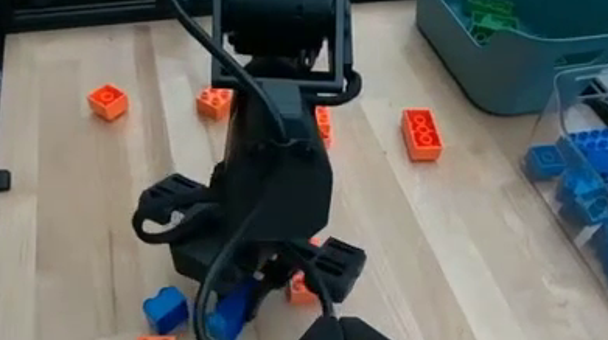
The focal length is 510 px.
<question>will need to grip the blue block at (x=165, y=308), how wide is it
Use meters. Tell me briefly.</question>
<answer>The blue block at (x=165, y=308) is approximately 0.035 m in width.</answer>
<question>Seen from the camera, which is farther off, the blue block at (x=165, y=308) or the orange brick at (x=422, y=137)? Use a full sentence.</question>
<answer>Of the blue block at (x=165, y=308) and the orange brick at (x=422, y=137), the more distant from the viewpoint is the orange brick.</answer>
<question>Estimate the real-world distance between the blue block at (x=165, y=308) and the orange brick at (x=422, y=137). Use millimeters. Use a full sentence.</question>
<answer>Taking depth into account, the blue block at (x=165, y=308) and the orange brick at (x=422, y=137) are 337 mm apart.</answer>
